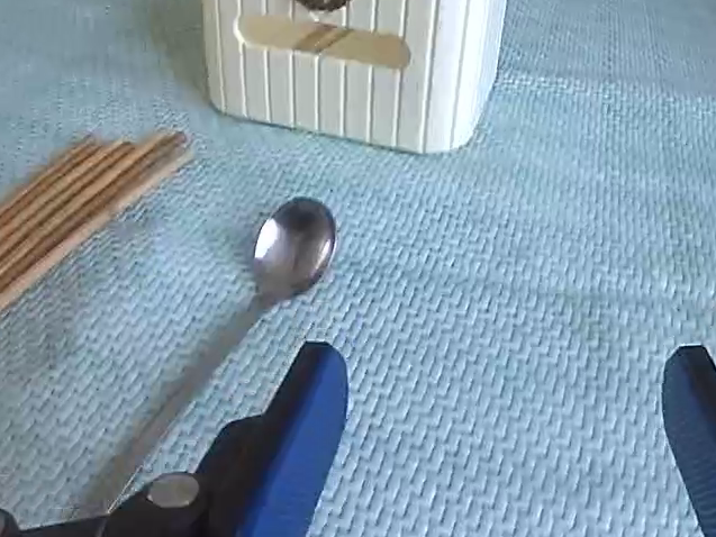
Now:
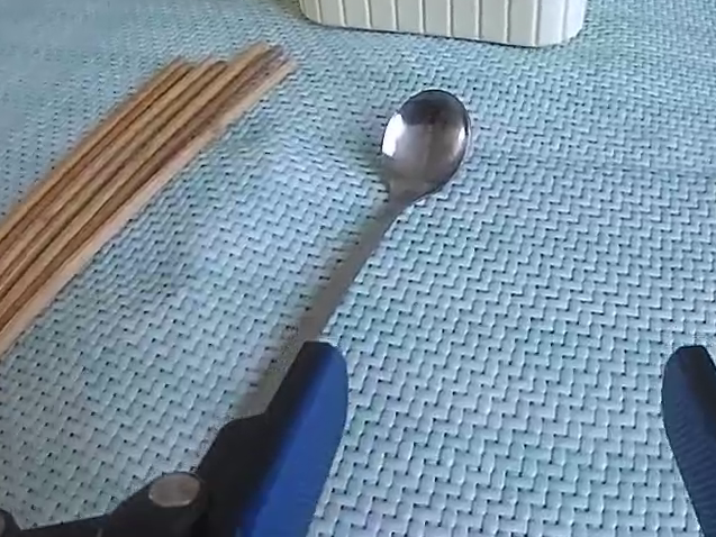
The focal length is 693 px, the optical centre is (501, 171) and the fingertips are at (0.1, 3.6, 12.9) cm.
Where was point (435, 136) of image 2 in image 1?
[302, 244]
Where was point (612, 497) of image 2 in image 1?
out of view
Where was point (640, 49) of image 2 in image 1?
[525, 162]
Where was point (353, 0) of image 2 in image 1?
[255, 94]
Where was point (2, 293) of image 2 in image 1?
out of view
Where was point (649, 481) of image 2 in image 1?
out of view
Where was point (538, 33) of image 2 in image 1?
[426, 141]
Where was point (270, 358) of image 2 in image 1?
[131, 437]
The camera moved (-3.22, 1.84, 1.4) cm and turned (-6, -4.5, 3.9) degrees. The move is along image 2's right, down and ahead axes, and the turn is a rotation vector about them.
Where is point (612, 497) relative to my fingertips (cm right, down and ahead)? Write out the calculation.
Same point in image 1: out of view, so can't triangulate
Estimated depth ≈ 17.6 cm
Right of the camera ≈ 3.1 cm
Down from the camera ≈ 9.1 cm
Offset = (right, down, depth) − fingertips = (3.1, 9.1, 17.6) − (0.1, 3.6, 12.9) = (3.0, 5.5, 4.7) cm
Would the fingertips close on that exact spot? no
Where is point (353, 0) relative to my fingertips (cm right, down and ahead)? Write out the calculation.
Same point in image 1: (255, 94)
Lens distortion: too large to triangulate
Estimated depth ≈ 35.2 cm
Right of the camera ≈ -7.8 cm
Down from the camera ≈ -9.0 cm
Offset = (right, down, depth) − fingertips = (-7.8, -9.0, 35.2) − (0.1, 3.6, 12.9) = (-7.9, -12.6, 22.3) cm
Would the fingertips close on that exact spot? no
